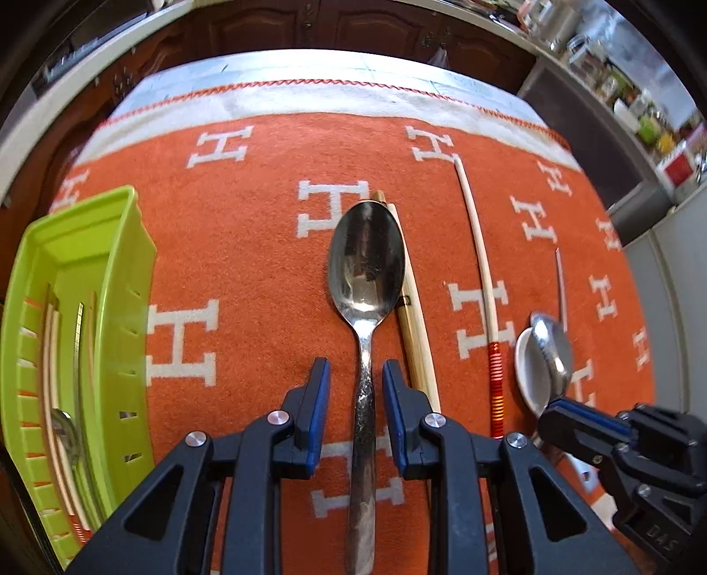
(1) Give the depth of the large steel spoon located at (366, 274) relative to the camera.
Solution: 0.133 m
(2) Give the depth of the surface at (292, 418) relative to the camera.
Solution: 0.080 m
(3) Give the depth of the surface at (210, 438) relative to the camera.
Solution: 0.069 m
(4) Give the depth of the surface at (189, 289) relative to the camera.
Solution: 0.130 m
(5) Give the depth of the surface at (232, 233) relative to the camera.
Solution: 0.145 m
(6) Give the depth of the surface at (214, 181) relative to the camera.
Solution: 0.155 m
